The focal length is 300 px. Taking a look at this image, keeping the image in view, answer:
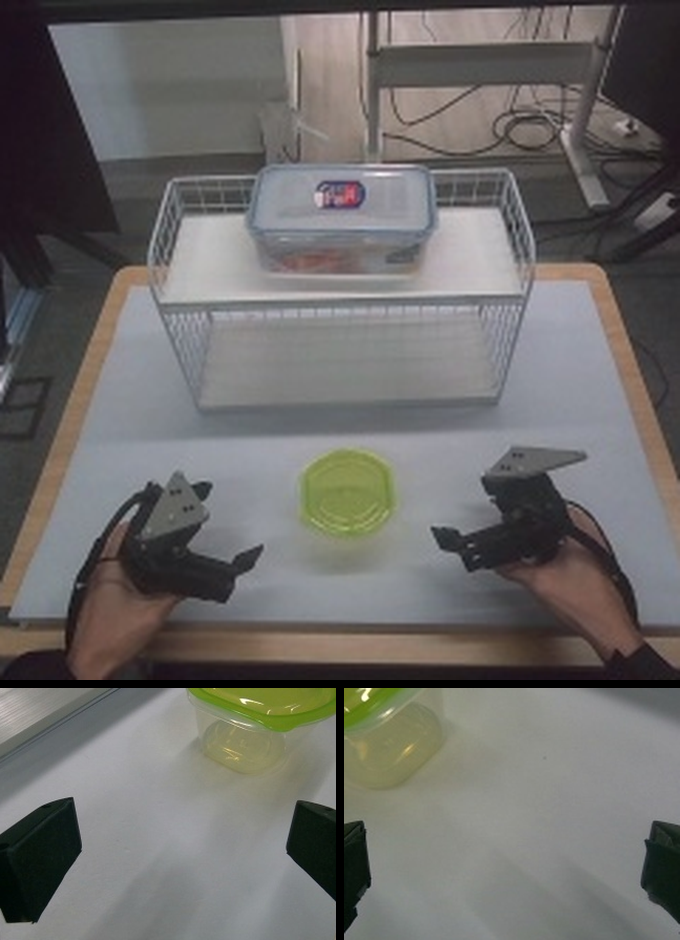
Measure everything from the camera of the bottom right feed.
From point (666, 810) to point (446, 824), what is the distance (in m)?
0.11

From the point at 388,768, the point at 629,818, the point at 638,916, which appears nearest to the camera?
the point at 638,916

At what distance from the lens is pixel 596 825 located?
0.476 ft

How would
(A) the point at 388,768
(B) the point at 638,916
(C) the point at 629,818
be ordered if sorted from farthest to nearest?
(A) the point at 388,768
(C) the point at 629,818
(B) the point at 638,916

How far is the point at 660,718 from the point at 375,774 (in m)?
0.17

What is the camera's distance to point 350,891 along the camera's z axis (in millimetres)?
72

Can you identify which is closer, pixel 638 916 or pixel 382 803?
pixel 638 916

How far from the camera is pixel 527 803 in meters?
0.15

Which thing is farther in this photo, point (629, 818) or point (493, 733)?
point (493, 733)

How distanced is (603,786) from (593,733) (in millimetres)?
36

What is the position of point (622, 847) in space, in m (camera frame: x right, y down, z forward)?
(0.049, 0.015, 0.139)

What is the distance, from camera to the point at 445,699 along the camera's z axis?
0.20m

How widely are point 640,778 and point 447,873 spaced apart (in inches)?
4.20

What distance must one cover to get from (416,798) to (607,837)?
0.10 metres

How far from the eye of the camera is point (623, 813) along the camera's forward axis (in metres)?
0.15

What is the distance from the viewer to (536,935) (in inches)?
4.85

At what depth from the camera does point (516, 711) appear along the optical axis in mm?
187

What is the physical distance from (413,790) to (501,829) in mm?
58

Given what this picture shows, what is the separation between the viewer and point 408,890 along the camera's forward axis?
136 mm

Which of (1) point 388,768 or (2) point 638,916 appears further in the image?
(1) point 388,768

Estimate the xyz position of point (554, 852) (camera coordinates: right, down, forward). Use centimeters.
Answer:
(1.9, 1.8, 14.0)

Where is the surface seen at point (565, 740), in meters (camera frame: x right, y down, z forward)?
(0.030, -0.042, 0.172)

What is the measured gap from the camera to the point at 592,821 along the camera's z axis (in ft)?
0.48
